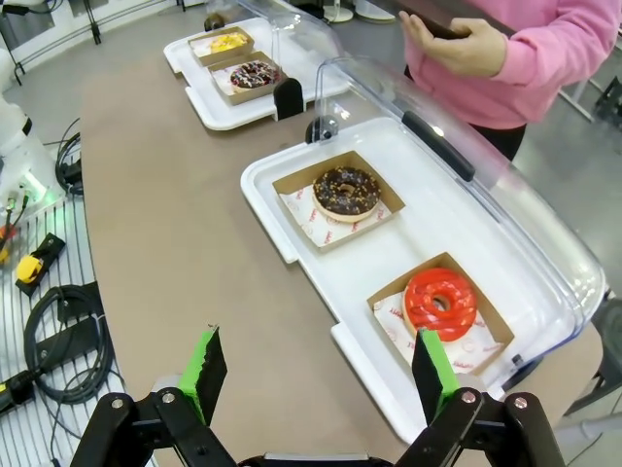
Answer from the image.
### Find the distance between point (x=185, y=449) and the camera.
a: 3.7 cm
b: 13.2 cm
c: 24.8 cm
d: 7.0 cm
d

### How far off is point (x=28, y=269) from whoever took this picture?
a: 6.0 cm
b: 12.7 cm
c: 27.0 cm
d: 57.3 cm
d

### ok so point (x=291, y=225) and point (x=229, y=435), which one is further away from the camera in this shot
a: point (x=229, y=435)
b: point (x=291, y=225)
b

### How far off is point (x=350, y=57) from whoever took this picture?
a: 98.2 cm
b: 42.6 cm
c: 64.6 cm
b

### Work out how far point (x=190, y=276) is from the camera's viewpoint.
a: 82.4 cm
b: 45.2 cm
b

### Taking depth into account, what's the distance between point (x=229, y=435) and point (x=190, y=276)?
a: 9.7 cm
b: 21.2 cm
b

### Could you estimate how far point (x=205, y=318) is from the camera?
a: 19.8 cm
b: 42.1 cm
b

